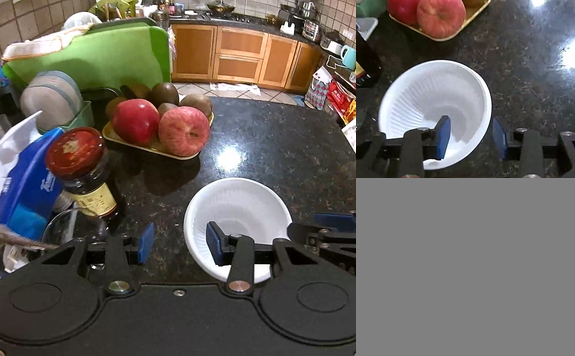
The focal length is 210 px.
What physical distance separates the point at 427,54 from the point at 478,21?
0.102 meters

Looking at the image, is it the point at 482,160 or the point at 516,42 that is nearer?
the point at 482,160

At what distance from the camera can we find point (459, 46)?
0.316 meters

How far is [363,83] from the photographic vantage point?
298 millimetres

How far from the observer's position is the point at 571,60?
10.34 inches

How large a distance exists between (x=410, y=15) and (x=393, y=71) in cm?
9.5

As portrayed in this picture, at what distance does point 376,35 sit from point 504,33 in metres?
0.249

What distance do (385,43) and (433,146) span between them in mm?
317

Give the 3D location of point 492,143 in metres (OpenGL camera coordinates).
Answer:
(0.030, -0.063, -0.232)

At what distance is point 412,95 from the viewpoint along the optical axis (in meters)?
0.241

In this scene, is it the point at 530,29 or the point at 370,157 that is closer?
the point at 370,157

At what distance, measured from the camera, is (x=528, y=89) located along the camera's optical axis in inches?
10.08

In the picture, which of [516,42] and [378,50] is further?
[378,50]

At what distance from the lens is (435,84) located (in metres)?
0.241

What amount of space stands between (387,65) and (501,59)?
186 mm

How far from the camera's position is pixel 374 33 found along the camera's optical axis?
0.382m

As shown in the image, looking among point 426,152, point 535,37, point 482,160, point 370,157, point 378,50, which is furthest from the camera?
point 378,50

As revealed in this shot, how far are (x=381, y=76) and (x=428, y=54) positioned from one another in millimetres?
86

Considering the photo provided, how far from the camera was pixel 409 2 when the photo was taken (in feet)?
1.005

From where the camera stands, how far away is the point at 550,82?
0.254 m

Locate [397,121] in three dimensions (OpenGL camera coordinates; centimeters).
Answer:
(-7.6, -3.7, -22.5)

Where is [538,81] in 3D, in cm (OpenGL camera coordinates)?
(9.5, 0.8, -25.8)

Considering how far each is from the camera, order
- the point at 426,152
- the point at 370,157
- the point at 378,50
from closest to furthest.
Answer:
the point at 370,157
the point at 426,152
the point at 378,50
